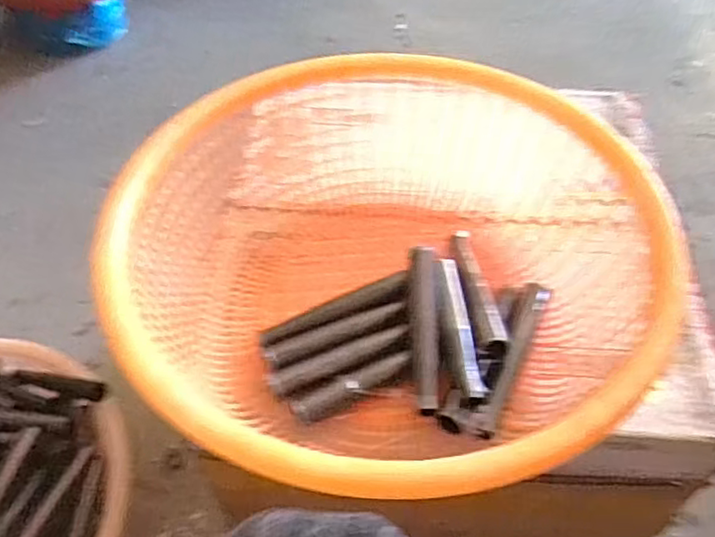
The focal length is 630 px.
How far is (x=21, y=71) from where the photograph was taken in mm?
1316

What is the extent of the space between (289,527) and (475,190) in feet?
1.46

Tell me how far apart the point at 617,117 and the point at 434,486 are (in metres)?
0.53

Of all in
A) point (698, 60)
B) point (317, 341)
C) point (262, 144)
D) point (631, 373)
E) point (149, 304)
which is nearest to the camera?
point (631, 373)

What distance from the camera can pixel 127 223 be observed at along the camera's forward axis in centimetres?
46.5

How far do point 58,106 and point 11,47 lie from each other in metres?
0.28

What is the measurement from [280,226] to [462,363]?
0.776ft

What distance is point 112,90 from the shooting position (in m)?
1.26

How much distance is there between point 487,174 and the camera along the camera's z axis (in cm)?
61.4

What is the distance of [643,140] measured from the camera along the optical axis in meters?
0.68

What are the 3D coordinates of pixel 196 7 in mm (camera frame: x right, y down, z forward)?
(-382, -619, 1496)

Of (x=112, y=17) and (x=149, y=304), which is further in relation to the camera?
(x=112, y=17)

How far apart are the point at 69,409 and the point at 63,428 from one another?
30 millimetres

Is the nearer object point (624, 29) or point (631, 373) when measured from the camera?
point (631, 373)

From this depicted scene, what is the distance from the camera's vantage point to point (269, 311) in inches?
22.18

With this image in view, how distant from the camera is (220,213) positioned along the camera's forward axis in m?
0.57

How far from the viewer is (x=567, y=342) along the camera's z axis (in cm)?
51.4

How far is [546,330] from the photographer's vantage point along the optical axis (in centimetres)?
53.8

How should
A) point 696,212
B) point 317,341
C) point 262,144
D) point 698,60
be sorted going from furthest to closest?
point 698,60 > point 696,212 > point 262,144 > point 317,341

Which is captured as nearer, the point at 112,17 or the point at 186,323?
the point at 186,323

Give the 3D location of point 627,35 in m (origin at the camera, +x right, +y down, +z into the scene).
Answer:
(0.570, -0.492, 1.333)

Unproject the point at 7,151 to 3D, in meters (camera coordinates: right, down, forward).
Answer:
(-0.609, -0.204, 1.099)

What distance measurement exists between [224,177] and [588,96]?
447mm
